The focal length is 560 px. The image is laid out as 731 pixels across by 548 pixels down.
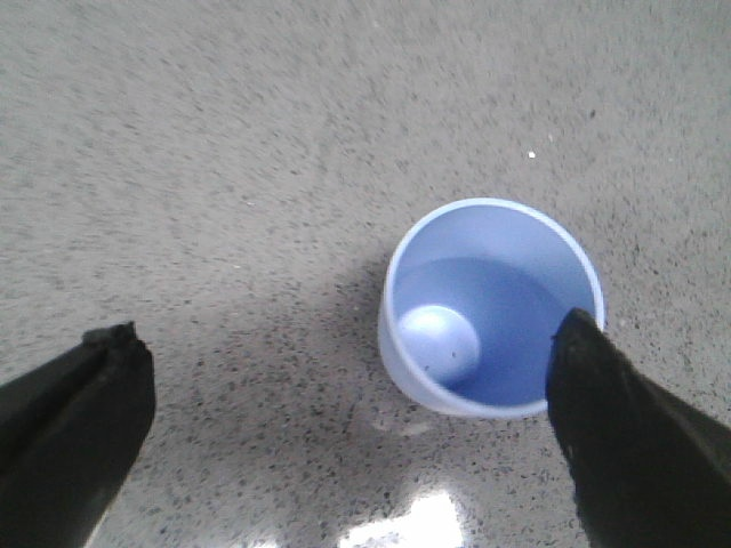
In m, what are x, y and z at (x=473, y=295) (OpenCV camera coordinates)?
(0.055, 0.024, 0.286)

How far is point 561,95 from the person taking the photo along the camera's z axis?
14.23 inches

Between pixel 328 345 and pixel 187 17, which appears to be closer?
pixel 328 345

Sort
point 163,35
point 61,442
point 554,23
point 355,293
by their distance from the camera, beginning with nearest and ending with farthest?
1. point 61,442
2. point 355,293
3. point 163,35
4. point 554,23

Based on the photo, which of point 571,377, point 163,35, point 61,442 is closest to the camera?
point 61,442

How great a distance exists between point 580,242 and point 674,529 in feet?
0.876

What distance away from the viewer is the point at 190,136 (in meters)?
0.328

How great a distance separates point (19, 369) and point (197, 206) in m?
0.117

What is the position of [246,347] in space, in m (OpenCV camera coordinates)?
(-0.062, 0.051, 0.288)

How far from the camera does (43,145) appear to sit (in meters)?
0.318

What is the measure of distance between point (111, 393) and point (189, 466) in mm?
202

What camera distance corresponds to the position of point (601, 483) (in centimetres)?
8.9

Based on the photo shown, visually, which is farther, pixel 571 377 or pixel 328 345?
pixel 328 345

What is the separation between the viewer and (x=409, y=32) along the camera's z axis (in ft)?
1.215

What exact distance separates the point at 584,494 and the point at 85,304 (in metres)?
0.266

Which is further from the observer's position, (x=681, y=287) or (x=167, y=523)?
(x=681, y=287)

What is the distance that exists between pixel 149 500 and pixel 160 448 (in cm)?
2.3

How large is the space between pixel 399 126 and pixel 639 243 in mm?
156

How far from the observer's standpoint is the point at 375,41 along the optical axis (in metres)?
0.365

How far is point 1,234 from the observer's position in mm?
298

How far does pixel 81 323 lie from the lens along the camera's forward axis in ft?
0.936

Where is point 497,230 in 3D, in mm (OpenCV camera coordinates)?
(53, -8, 228)

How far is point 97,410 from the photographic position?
8.4 cm
